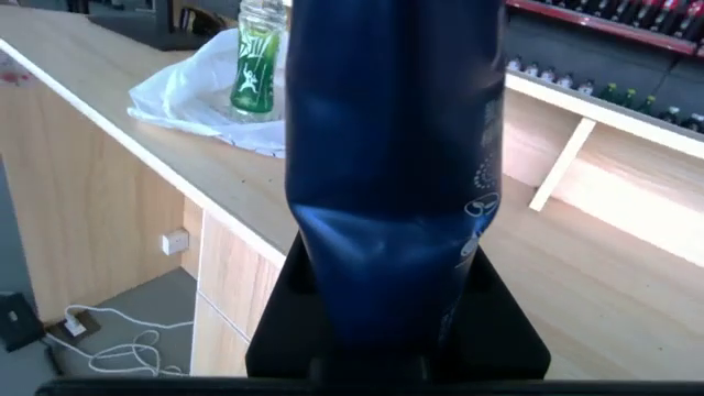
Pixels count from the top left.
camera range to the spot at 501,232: 48 cm.
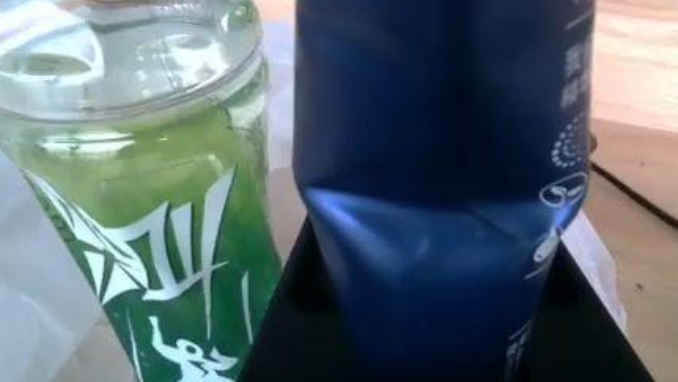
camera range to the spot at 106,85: 10 cm.
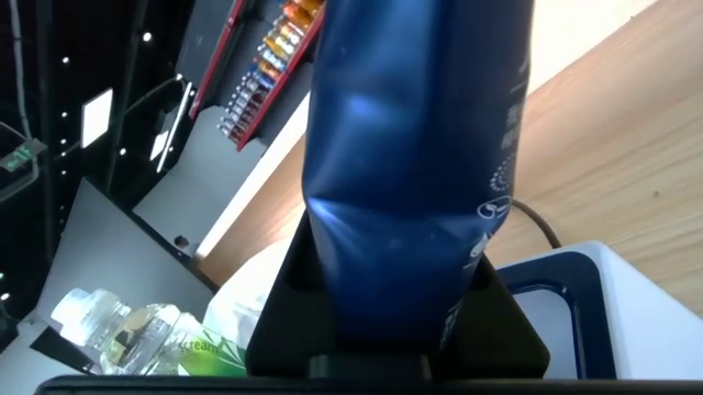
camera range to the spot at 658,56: 25 cm.
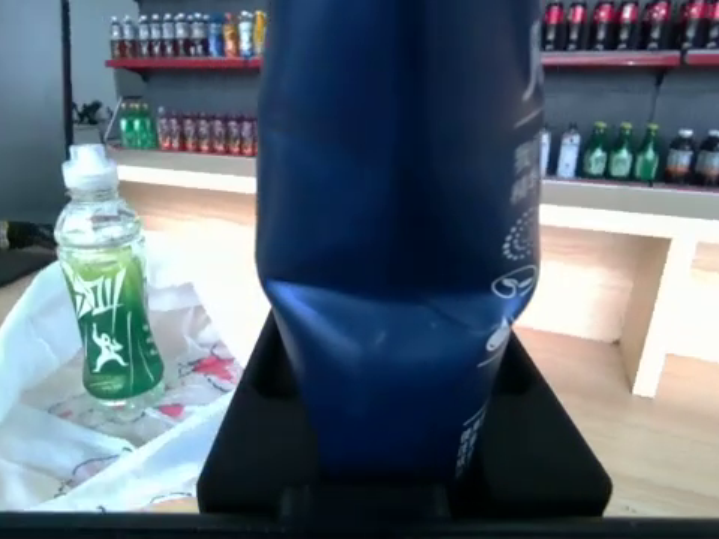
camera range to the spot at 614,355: 55 cm.
